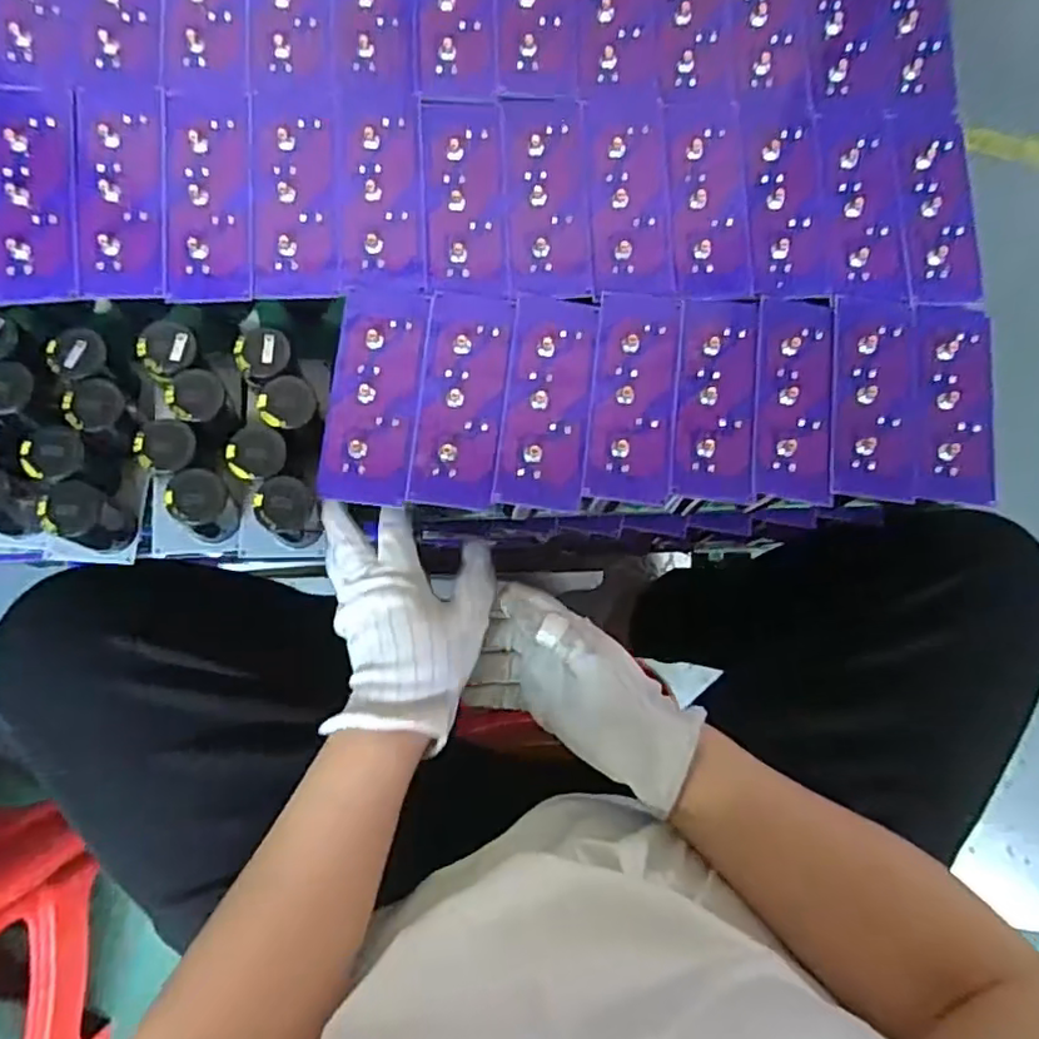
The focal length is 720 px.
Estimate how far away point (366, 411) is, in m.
0.440
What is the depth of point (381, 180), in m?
0.456
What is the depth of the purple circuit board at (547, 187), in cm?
46.9
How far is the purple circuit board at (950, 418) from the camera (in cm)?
46.5
